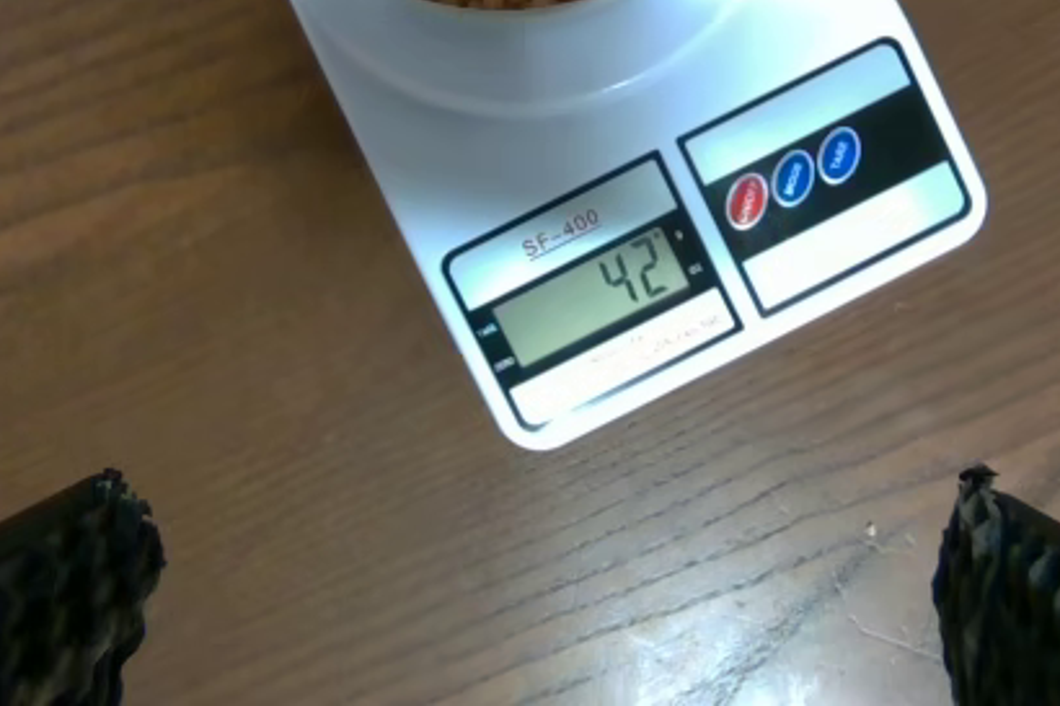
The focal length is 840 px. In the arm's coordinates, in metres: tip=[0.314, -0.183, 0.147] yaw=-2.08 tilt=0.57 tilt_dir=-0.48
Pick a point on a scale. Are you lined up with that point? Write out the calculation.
Scale: pixel (624, 161)
Where the gripper would land: (559, 420)
Error right in the image ~ 0.018 m
Error up in the image ~ 0.071 m
Image right, in the arm's axes = (cos(yaw), sin(yaw)) = (cos(-2.08), sin(-2.08)) = (-0.487, -0.873)
Image up, in the arm's axes = (-sin(yaw), cos(yaw)) = (0.873, -0.487)
Move = error right * image right + error up * image up = 0.018 * (-0.487, -0.873) + 0.071 * (0.873, -0.487) = (0.053, -0.050) m
Goal = tip + move = (0.314, -0.183) + (0.053, -0.050) = (0.367, -0.233) m
Length of the move = sqrt(0.053**2 + (-0.050)**2) = 0.073 m
Lined up (within 0.02 m)? 0.073 >= 0.02, so no
